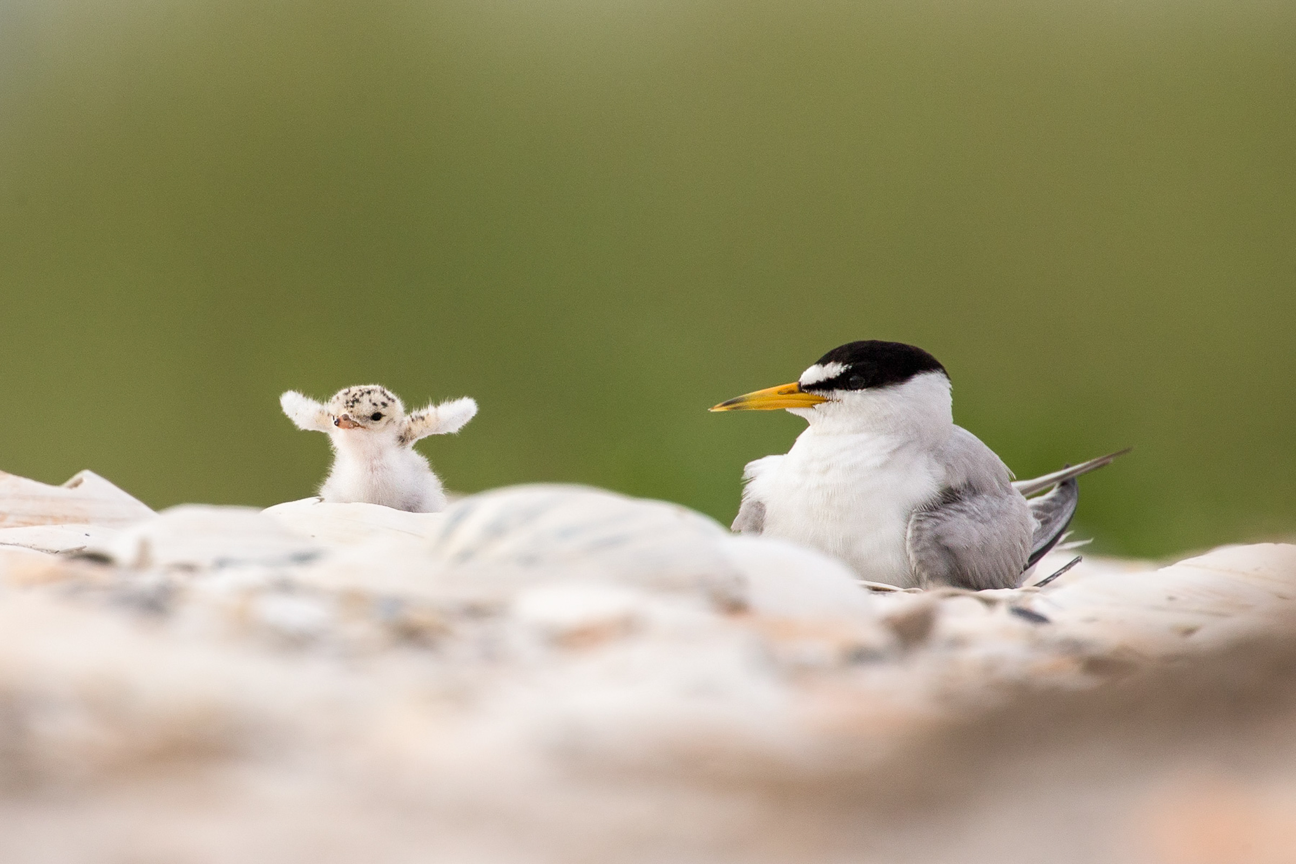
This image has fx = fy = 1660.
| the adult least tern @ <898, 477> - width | 5.7 cm |
